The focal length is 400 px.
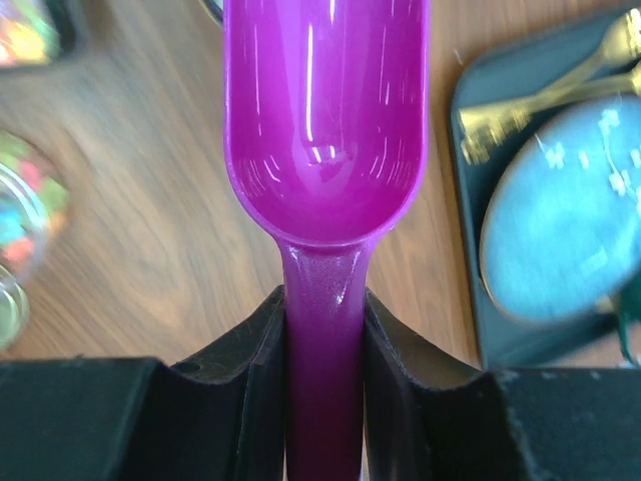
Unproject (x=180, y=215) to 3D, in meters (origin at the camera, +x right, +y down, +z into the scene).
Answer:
(-0.102, -0.021, 0.272)

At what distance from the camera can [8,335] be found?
26.7cm

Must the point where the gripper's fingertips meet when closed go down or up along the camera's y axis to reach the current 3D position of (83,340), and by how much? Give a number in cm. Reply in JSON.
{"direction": "down", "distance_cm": 5.2}

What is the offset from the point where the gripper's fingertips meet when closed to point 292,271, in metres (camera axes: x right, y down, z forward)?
(-0.008, -0.011, -0.044)

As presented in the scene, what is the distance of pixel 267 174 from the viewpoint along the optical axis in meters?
0.12

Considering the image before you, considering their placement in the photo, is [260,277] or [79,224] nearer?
[79,224]

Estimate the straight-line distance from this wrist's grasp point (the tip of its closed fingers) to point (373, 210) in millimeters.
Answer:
49

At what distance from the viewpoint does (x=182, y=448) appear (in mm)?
46

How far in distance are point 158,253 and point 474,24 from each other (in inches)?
10.78

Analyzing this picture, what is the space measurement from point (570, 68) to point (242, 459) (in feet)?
1.18

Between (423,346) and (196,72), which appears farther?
(196,72)

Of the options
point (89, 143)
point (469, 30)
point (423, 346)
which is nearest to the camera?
point (423, 346)

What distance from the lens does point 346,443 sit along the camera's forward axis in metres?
0.11

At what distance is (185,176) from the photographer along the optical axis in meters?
0.26

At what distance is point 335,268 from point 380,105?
0.170 feet

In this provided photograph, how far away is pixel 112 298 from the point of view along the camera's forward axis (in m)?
0.28

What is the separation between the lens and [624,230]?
0.38 metres

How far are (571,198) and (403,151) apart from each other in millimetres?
311

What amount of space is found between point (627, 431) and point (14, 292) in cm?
32.3

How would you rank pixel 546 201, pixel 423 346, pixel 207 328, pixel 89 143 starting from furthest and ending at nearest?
pixel 546 201 > pixel 207 328 > pixel 89 143 > pixel 423 346

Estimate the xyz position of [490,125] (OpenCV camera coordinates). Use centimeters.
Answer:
(12.5, -9.4, 30.4)

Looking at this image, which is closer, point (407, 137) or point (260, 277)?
point (407, 137)

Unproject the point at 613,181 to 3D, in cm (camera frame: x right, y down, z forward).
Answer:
(26.2, -6.0, 35.8)

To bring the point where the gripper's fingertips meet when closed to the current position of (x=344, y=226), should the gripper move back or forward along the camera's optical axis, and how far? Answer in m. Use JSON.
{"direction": "back", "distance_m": 0.040}

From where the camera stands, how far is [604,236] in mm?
382

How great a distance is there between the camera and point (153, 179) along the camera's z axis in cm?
25.7

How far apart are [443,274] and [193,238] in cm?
21.9
